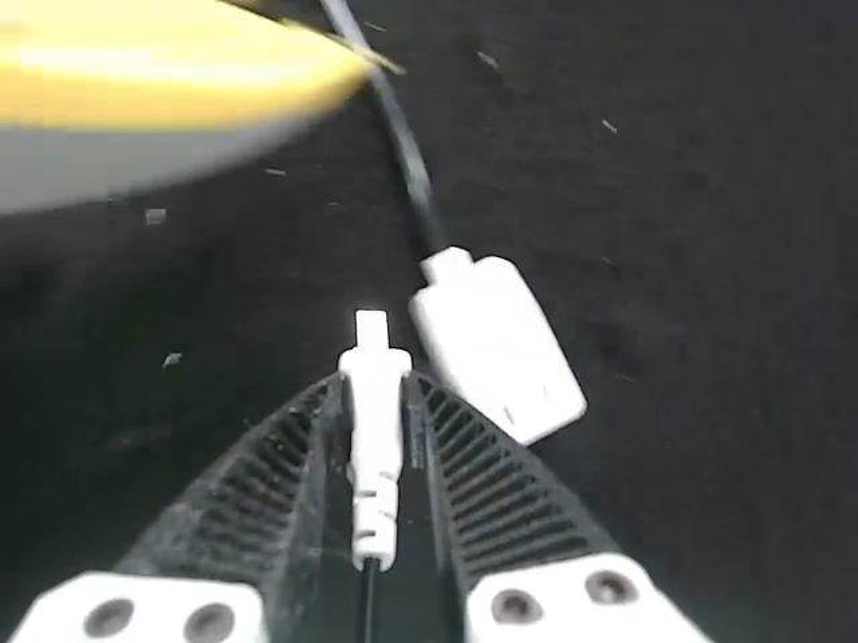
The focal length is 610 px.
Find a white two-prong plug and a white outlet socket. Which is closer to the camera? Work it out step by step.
White two-prong plug: at (372, 449), depth ≈ 11.6 cm
White outlet socket: at (496, 346), depth ≈ 16.0 cm
Depths: 11.6 < 16.0
Closer: white two-prong plug
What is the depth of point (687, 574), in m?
0.18
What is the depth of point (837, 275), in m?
0.20
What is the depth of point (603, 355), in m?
0.18
